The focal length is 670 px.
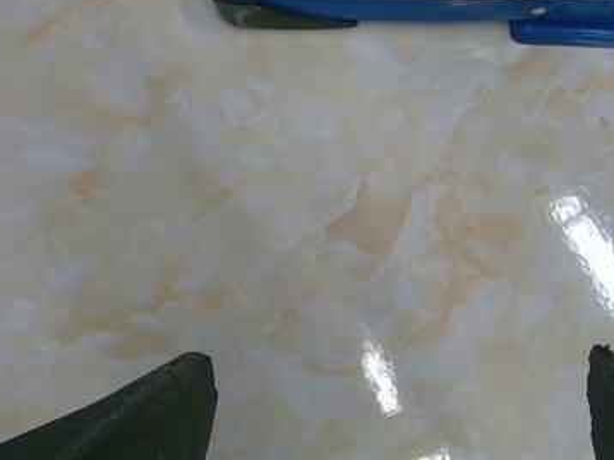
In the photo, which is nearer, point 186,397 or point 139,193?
point 186,397

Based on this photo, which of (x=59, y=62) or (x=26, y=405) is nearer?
(x=26, y=405)

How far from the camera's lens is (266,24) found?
0.311 metres

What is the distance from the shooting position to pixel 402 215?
29.8 centimetres

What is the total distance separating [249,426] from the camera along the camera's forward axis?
285mm

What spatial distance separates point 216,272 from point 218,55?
9.8 cm

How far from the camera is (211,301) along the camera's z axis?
0.295 m

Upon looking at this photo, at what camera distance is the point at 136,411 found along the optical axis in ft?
0.361

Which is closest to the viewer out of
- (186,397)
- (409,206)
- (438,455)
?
(186,397)

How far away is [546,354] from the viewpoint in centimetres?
28.5

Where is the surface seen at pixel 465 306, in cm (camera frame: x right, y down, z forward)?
(7.0, 3.4, 29.0)

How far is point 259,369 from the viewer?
0.947 ft

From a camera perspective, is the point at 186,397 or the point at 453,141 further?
the point at 453,141

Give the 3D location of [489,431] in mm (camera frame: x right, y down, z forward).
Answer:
(79, 88, 280)

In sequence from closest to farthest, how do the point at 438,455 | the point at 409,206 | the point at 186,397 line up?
1. the point at 186,397
2. the point at 438,455
3. the point at 409,206

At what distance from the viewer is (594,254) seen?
11.48 inches

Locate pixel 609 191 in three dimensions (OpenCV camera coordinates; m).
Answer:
(0.140, -0.018, 0.297)

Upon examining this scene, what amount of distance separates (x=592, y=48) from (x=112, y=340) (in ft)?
0.837

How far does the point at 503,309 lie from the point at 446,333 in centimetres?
2.8

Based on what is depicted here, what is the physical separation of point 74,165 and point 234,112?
0.238ft

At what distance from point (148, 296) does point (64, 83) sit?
102 millimetres

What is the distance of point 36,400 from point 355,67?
199 millimetres

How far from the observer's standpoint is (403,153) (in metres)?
0.303
